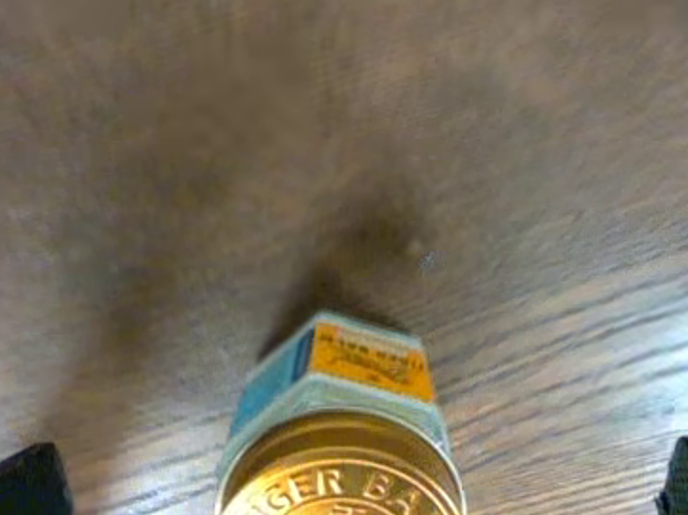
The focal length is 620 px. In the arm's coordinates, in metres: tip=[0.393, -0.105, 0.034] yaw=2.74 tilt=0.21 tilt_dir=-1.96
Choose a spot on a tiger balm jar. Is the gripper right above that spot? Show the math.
Tiger balm jar: pixel (339, 504)
Going straight down, the gripper lands at: (367, 474)
Offset right in the picture ≈ -0.004 m
Offset up in the picture ≈ -0.002 m
Picture right, in the arm's axes = (cos(yaw), sin(yaw)) = (cos(2.74), sin(2.74)) = (-0.920, 0.391)
Picture up, in the arm's axes = (-sin(yaw), cos(yaw)) = (-0.391, -0.920)
Move = offset right × picture right + offset up × picture up = -0.004 × (-0.920, 0.391) + (-0.002) × (-0.391, -0.920) = (0.004, 0.000) m
Target = tip + move = (0.393, -0.105) + (0.004, 0.000) = (0.397, -0.105) m
Distance to move = √(0.004² + 0.000²) = 0.004 m
Lined up (within 0.02 m)? 0.004 < 0.02, so yes
